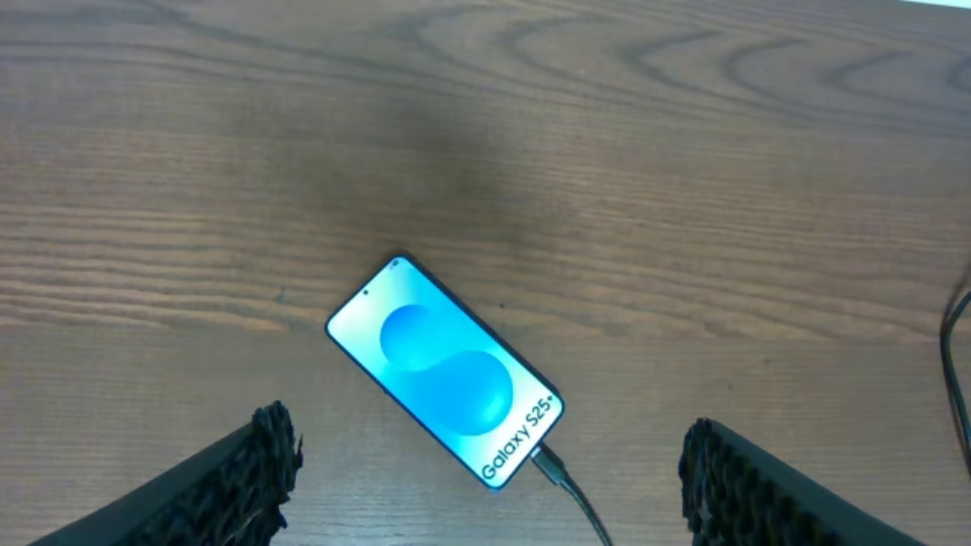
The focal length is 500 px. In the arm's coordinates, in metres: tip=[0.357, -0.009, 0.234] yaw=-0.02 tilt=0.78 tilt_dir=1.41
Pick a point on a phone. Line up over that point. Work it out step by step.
Phone: pixel (471, 389)
Spot straight below the gripper: (434, 438)
Error right in the image ≈ 0.022 m
Error up in the image ≈ 0.031 m
Image right, in the arm's axes = (cos(yaw), sin(yaw)) = (cos(-0.02), sin(-0.02)) = (1.000, -0.020)
Image up, in the arm's axes = (-sin(yaw), cos(yaw)) = (0.020, 1.000)
Move = error right × image right + error up × image up = 0.022 × (1.000, -0.020) + 0.031 × (0.020, 1.000) = (0.023, 0.031) m
Target = tip + move = (0.357, -0.009) + (0.023, 0.031) = (0.380, 0.022) m
Length of the move = √(0.023² + 0.031²) = 0.039 m
Lined up to begin with (within 0.02 m)? 0.039 ≥ 0.02, so no
